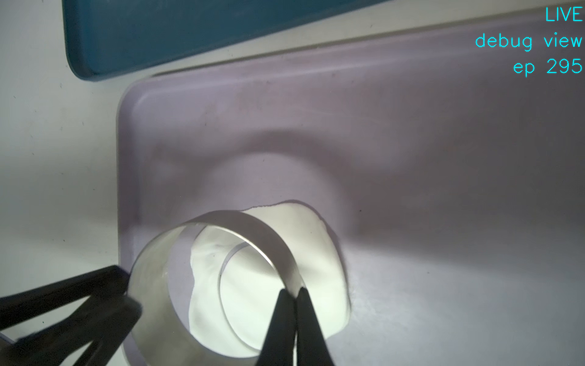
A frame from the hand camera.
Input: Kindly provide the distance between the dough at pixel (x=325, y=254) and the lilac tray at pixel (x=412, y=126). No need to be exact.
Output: 9cm.
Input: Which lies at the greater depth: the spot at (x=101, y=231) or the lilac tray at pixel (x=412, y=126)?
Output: The spot at (x=101, y=231).
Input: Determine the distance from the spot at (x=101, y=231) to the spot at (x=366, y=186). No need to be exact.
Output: 29cm.
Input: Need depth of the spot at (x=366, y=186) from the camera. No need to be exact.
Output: 14cm.
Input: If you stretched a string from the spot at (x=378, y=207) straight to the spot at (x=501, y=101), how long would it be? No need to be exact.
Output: 8cm.
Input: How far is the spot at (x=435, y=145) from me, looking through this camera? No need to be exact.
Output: 12cm.
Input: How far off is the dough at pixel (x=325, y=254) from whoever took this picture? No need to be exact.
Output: 14cm.
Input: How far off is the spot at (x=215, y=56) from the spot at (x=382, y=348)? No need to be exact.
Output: 24cm.
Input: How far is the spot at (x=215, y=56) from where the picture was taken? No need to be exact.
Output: 17cm.
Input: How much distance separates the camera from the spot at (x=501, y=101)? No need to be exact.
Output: 11cm.
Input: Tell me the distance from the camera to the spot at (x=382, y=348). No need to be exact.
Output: 14cm.
